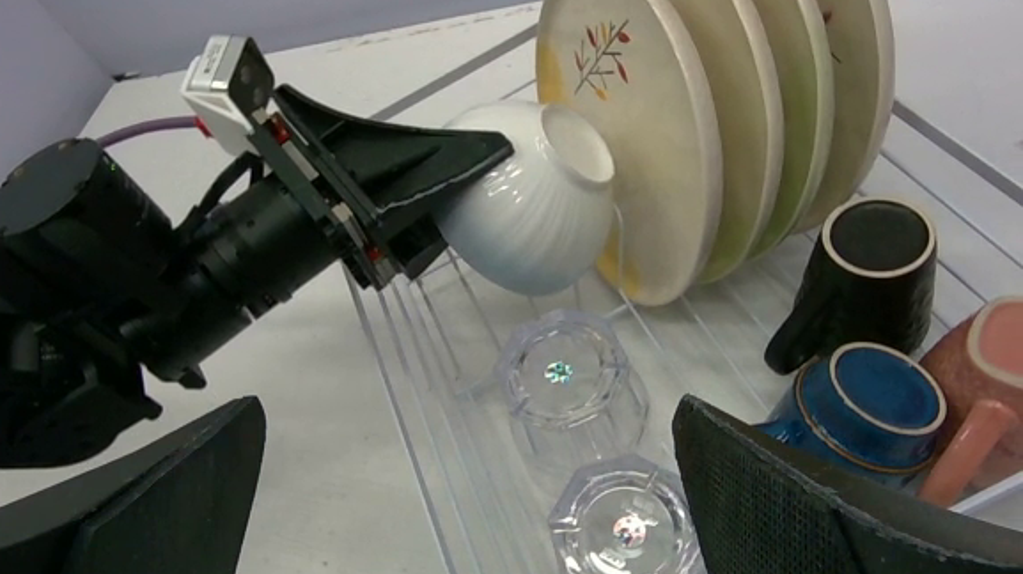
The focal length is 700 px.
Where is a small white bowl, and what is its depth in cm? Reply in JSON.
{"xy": [531, 213], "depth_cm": 35.4}
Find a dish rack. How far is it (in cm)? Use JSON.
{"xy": [421, 399], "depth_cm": 49.4}
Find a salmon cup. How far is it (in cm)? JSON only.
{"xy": [974, 381], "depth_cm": 28.9}
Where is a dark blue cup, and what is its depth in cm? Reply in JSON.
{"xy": [857, 403], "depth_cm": 30.3}
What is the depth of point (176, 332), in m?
0.341
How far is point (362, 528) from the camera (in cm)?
46.1
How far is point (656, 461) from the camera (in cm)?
41.5
